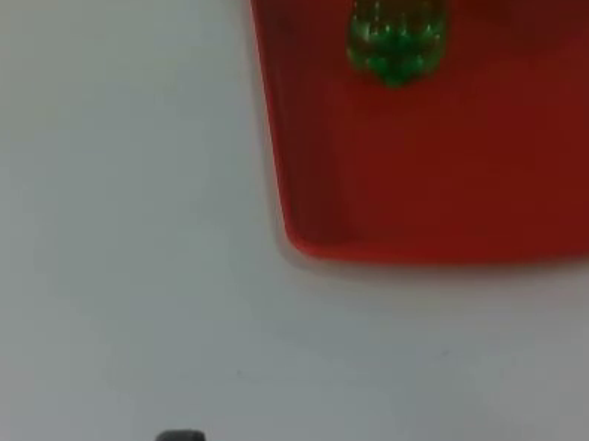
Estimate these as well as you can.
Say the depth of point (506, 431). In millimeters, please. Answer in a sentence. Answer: The range from the camera to point (506, 431) is 433 mm.
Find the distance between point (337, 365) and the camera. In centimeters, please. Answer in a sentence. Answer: In camera coordinates, point (337, 365) has a depth of 45.6 cm.
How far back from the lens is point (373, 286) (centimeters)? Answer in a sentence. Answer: Point (373, 286) sits 48.9 cm from the camera.
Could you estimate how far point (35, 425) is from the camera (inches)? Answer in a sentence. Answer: Looking through the camera, point (35, 425) is about 17.1 in away.
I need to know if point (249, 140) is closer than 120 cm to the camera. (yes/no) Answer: Yes.
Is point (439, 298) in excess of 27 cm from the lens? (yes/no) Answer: Yes.
